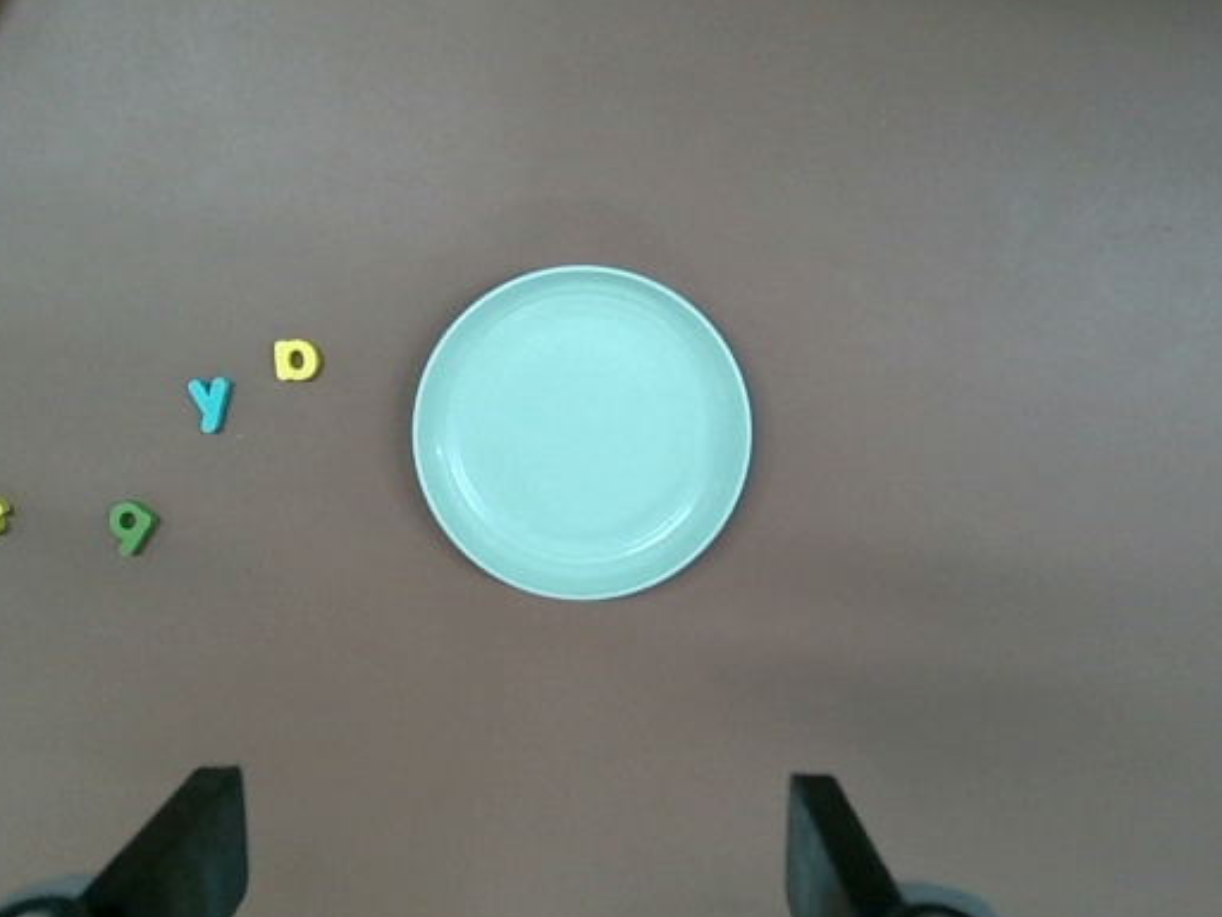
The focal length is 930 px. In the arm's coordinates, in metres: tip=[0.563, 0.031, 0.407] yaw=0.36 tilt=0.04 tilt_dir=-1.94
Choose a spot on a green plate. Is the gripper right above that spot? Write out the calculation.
Green plate: at (581, 431)
Going straight down, the gripper lands at: (579, 459)
Error right in the picture ≈ 0.001 m
Error up in the picture ≈ 0.018 m
Picture right, in the arm's axes = (cos(yaw), sin(yaw)) = (cos(0.36), sin(0.36)) = (0.936, 0.352)
Picture up, in the arm's axes = (-sin(yaw), cos(yaw)) = (-0.352, 0.936)
Move = error right · picture right + error up · picture up = 0.001 · (0.936, 0.352) + 0.018 · (-0.352, 0.936) = (-0.005, 0.017) m
Target = tip + move = (0.563, 0.031) + (-0.005, 0.017) = (0.558, 0.048) m
Distance to move = √((-0.005)² + 0.017²) = 0.018 m
Lined up (within 0.02 m)? 0.018 < 0.02, so yes
